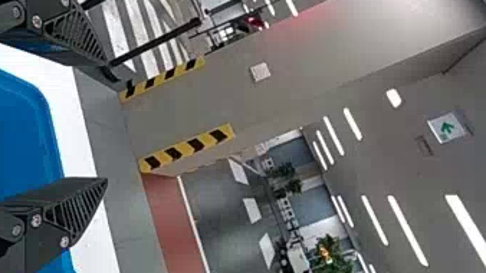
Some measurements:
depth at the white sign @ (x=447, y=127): 9.2 feet
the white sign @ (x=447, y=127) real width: 0.8 feet
